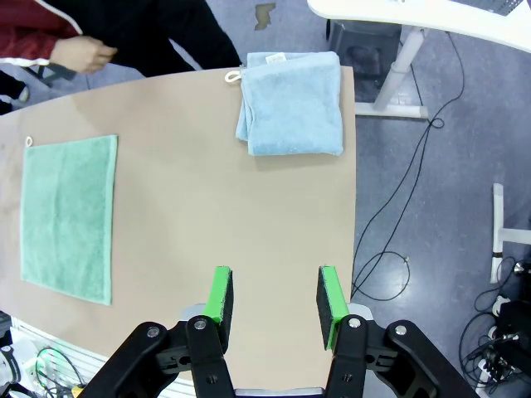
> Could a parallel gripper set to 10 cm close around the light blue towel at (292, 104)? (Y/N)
N
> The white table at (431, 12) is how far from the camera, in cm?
46.4 cm
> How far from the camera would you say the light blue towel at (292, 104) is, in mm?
473 mm
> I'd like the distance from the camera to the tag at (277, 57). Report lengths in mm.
483 mm
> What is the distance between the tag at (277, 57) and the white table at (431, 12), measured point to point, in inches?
13.9 in
